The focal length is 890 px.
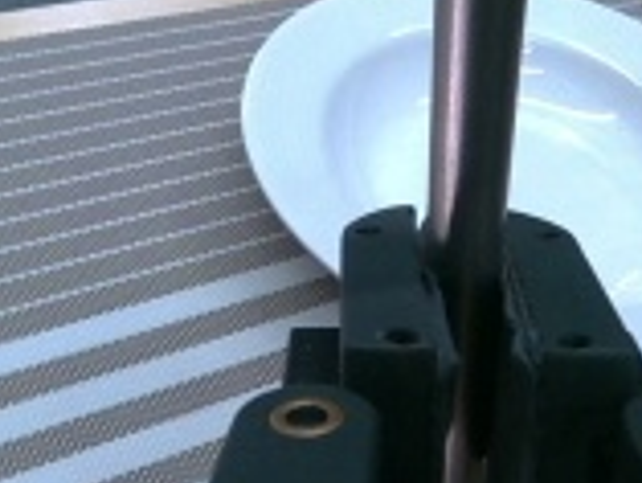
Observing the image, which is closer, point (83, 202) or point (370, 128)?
point (83, 202)

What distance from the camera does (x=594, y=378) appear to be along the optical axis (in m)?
0.077

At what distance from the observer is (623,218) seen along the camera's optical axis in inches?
13.24

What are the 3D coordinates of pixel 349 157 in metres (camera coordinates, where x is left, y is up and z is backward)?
(-0.011, 0.030, -0.329)

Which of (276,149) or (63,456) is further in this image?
(276,149)

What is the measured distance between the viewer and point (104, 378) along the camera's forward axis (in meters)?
0.271

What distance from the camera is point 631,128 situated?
1.189 feet

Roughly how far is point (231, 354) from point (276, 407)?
8.25 inches

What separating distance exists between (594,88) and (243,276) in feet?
0.574

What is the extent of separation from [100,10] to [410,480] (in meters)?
0.361

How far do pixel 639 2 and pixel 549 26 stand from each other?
12.0 cm

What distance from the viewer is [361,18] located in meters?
0.363

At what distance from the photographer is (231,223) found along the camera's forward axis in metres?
0.321

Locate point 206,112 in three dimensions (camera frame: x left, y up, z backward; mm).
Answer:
(45, 51, -363)

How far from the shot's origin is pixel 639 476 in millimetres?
68

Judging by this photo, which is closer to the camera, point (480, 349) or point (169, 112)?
point (480, 349)

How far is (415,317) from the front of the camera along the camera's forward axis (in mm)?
83

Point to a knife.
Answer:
[476,55]
